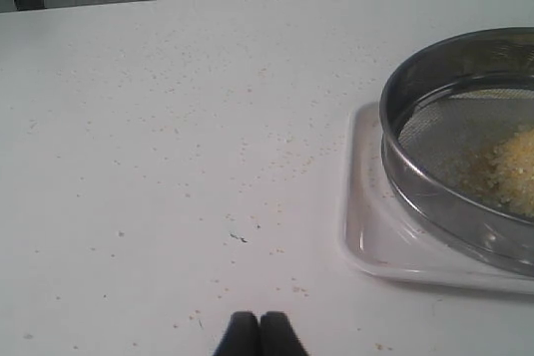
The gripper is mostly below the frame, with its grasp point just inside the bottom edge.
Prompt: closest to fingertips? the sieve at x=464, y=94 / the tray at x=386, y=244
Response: the tray

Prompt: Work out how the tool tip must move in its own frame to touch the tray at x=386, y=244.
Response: 0.085 m right, 0.055 m down and 0.187 m forward

